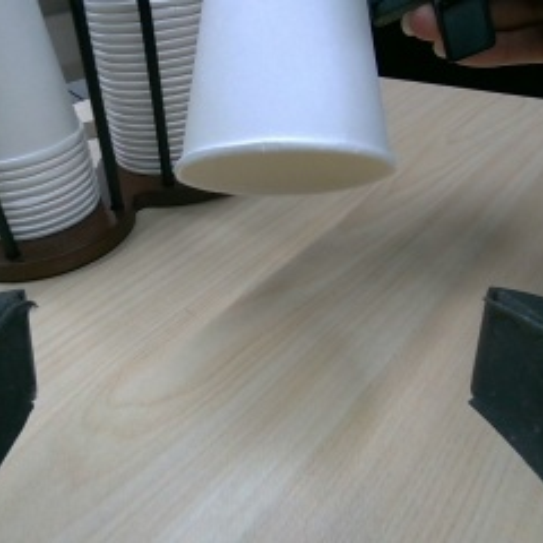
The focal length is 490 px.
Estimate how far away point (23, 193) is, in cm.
24.4
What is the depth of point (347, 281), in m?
0.233
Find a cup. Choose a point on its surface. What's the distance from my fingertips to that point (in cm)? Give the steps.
Where the fingertips would meet: at (256, 304), depth ≈ 11.4 cm
Cup: at (286, 136), depth ≈ 15.0 cm
Forward = object depth - fingertip depth = 15.0 - 11.4 = 3.6 cm
Right of the fingertips ≈ 1.2 cm
Down from the fingertips ≈ -4.9 cm
Straight-line distance = sqrt(forward^2 + right^2 + down^2) = sqrt(3.6^2 + 1.2^2 + (-4.9)^2) = 6.2 cm
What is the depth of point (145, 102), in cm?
28.5
